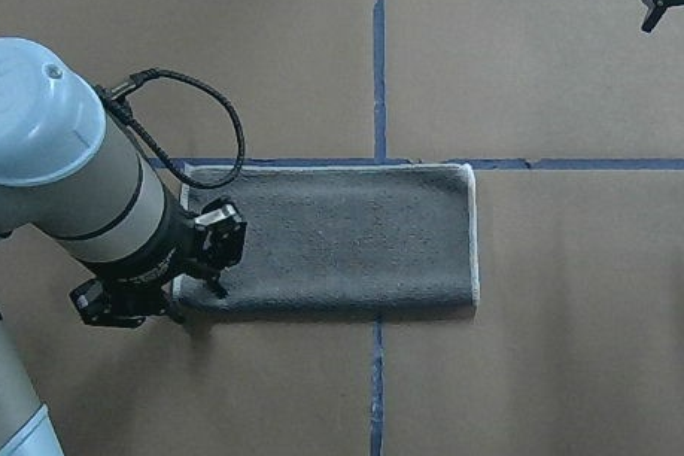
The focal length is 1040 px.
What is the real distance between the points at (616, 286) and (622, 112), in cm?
16.8
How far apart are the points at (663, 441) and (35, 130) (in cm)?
52.7
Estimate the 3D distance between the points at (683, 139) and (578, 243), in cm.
13.5
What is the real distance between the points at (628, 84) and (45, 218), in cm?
54.6
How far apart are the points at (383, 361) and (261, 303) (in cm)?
11.0
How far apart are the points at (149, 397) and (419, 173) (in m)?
0.29
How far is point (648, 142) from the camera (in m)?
0.90
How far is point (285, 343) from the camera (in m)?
0.84
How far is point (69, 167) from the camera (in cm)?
55.0
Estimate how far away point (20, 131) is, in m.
0.52
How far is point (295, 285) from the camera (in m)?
0.84
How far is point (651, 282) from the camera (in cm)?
86.1
